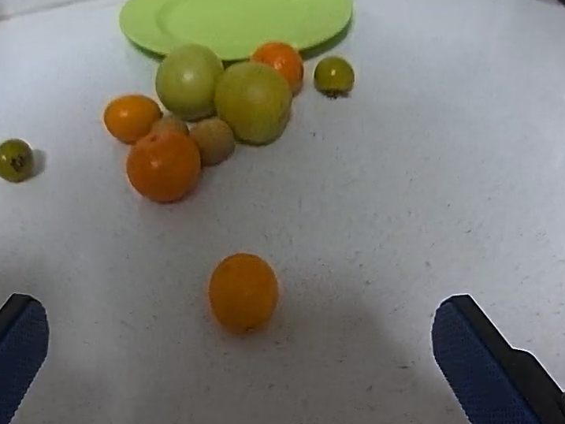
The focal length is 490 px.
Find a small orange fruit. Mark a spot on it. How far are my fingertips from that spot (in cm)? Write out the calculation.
Where the fingertips would meet: pixel (243, 289), depth ~ 12.9 cm
Small orange fruit: pixel (130, 116), depth ~ 31.4 cm
Ahead = object depth - fingertip depth = 31.4 - 12.9 = 18.5 cm
Right of the fingertips ~ -7.3 cm
Down from the fingertips ~ -6.2 cm
Straight-line distance = sqrt(ahead**2 + right**2 + down**2) = sqrt(18.5**2 + (-7.3)**2 + (-6.2)**2) = 20.8 cm
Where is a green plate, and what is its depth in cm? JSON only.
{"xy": [231, 9], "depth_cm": 47.7}
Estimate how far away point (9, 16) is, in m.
0.529
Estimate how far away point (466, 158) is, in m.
0.301
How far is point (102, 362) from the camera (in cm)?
20.7
